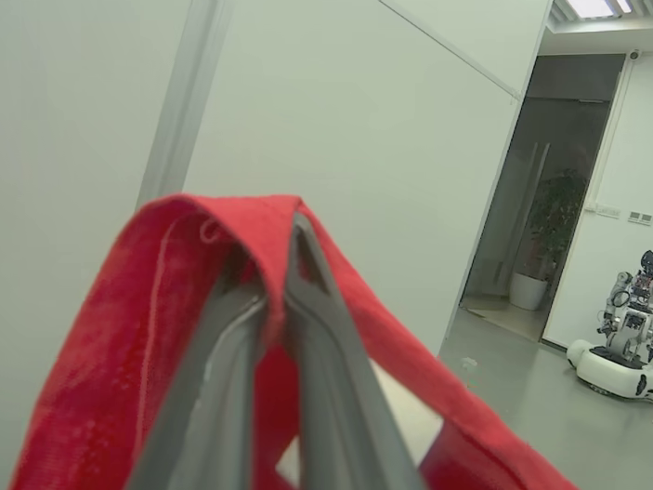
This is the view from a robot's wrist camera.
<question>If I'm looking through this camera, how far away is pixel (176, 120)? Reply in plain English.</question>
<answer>The range from the camera to pixel (176, 120) is 681 mm.</answer>
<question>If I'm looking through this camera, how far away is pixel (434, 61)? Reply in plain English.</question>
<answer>The range from the camera to pixel (434, 61) is 1071 mm.</answer>
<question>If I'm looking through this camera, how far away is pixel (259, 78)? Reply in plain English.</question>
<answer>The range from the camera to pixel (259, 78) is 762 mm.</answer>
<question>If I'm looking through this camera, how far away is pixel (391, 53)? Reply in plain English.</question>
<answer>The range from the camera to pixel (391, 53) is 968 mm.</answer>
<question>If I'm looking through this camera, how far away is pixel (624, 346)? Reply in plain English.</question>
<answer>The range from the camera to pixel (624, 346) is 3858 mm.</answer>
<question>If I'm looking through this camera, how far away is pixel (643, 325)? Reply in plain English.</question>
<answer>The range from the camera to pixel (643, 325) is 3793 mm.</answer>
